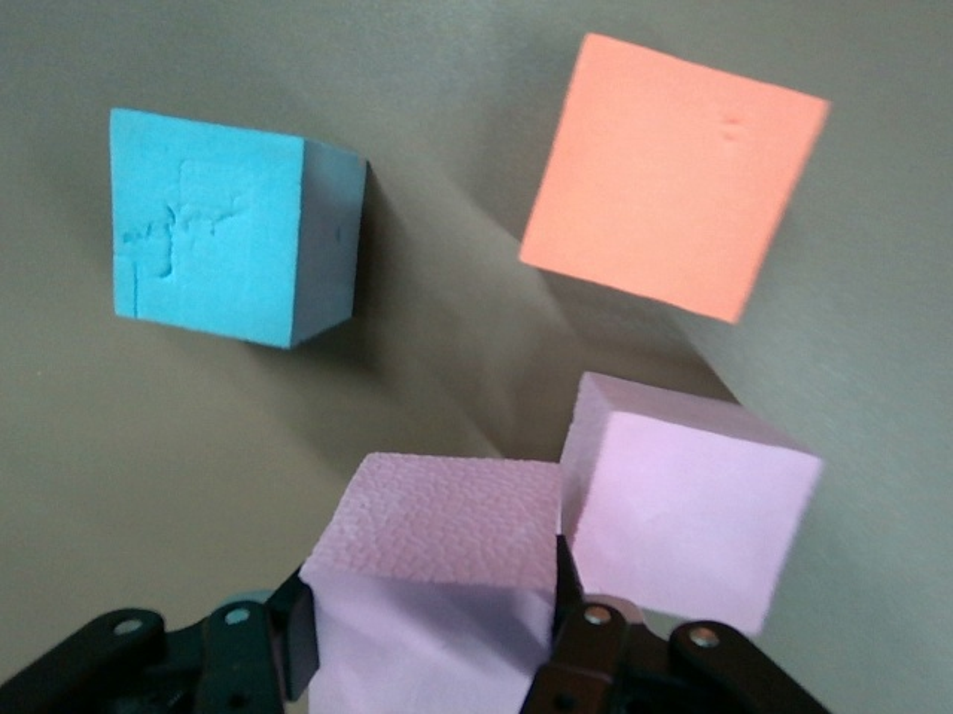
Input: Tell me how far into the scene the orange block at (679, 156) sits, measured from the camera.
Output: 148 mm
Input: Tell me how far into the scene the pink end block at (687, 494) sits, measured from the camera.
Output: 171 mm
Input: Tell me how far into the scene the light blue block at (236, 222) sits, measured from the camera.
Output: 168 mm
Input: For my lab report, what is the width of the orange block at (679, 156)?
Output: 62 mm
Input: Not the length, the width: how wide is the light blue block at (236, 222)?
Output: 78 mm
